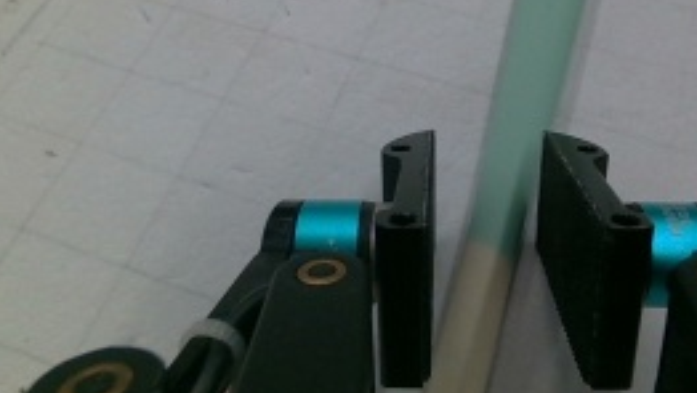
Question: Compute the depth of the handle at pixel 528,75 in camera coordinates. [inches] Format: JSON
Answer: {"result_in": 4.7}

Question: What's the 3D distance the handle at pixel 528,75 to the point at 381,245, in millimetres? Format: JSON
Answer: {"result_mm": 66}

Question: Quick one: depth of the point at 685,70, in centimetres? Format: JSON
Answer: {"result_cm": 11.8}

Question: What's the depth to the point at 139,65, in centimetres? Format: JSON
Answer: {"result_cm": 13.6}

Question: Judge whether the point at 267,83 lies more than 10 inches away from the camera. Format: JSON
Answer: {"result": false}

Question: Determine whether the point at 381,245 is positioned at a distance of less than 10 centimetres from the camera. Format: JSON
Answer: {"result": true}

